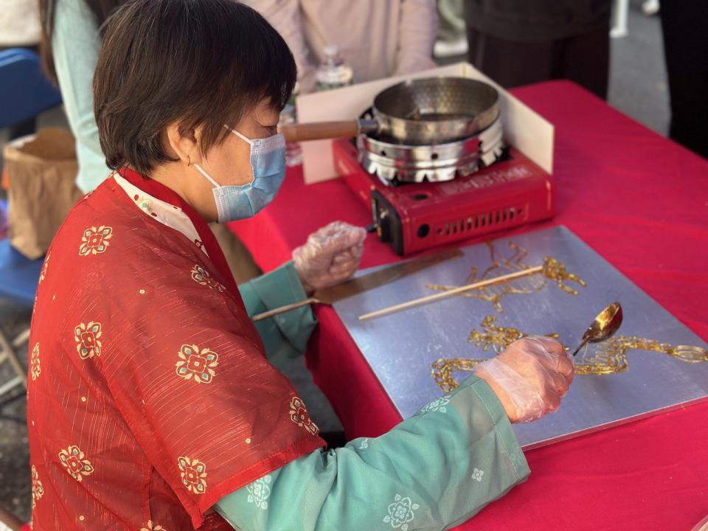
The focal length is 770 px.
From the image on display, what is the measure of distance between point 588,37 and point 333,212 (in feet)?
4.27

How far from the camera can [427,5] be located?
82.5 inches

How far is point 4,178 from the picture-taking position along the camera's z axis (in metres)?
2.00

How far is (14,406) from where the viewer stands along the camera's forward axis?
7.59 feet

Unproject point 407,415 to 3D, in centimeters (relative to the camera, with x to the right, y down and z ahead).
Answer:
(7, 19, 100)

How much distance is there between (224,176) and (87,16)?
102cm

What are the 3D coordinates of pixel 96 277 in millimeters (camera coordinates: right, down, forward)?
(-291, 14, 872)

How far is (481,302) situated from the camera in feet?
3.97

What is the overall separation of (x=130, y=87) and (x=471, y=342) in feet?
1.91

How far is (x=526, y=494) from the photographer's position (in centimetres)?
88

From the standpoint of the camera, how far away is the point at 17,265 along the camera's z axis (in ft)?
6.30

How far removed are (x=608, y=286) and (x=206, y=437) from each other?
2.34 ft

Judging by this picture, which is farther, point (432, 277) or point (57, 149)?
point (57, 149)

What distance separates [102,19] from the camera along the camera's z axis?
181 centimetres

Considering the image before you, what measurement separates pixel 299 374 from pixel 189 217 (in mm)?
1371

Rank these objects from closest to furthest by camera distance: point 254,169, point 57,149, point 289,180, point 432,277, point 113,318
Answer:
point 113,318
point 254,169
point 432,277
point 289,180
point 57,149

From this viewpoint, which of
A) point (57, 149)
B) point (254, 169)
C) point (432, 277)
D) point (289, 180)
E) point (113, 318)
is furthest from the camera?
point (57, 149)

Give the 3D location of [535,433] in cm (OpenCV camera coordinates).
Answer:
(22, 21, 94)

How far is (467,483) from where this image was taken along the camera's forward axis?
836 millimetres

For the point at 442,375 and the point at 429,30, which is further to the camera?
the point at 429,30

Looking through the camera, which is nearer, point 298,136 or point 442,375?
point 442,375

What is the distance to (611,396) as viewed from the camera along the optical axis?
98cm

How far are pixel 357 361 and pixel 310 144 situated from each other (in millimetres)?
648
